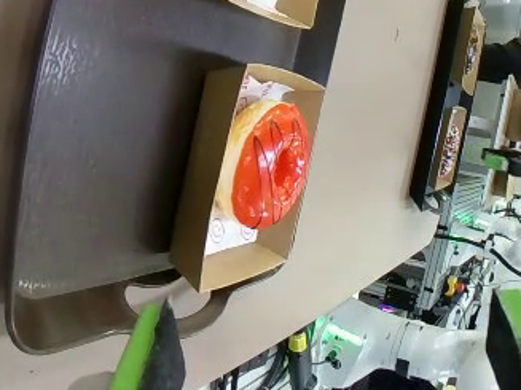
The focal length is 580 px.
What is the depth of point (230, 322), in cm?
46.6
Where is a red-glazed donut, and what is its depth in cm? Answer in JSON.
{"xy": [265, 169], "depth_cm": 39.5}
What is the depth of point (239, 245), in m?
0.43
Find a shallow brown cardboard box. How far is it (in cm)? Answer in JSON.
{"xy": [297, 5], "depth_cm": 40.7}
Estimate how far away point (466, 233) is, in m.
2.91
